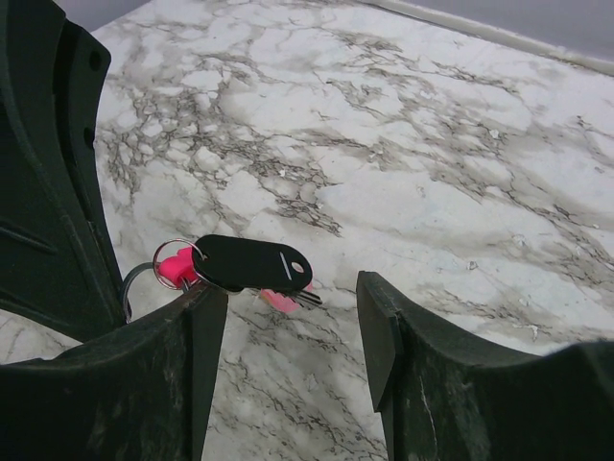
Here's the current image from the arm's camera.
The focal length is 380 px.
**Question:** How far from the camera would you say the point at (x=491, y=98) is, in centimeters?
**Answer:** Roughly 38.6 cm.

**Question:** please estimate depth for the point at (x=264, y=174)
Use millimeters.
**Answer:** Roughly 359 mm.

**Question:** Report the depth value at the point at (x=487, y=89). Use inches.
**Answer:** About 15.5 in from the camera.

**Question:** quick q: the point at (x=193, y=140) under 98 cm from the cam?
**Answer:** yes

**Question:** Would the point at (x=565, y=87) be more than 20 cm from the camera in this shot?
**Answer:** yes

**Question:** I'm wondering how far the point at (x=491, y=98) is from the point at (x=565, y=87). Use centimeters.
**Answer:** Straight line: 7.6 cm.

